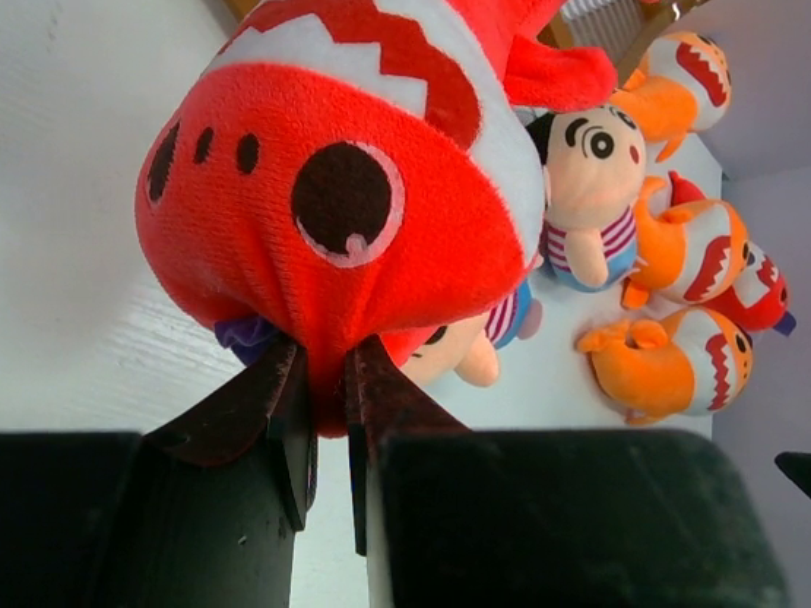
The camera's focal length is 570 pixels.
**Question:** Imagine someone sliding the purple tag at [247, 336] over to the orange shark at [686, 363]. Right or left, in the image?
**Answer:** right

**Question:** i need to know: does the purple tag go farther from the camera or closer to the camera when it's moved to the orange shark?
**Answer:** farther

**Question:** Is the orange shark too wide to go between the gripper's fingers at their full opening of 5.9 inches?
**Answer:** no

